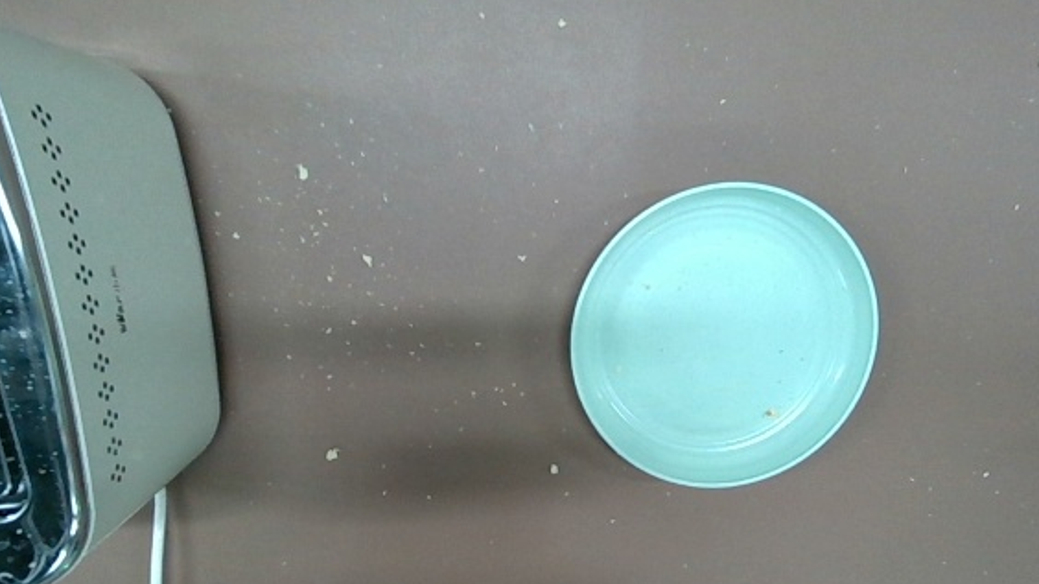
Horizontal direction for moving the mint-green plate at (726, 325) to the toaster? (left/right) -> Left
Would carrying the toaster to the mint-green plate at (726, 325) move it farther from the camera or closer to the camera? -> Farther
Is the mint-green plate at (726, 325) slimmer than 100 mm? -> No
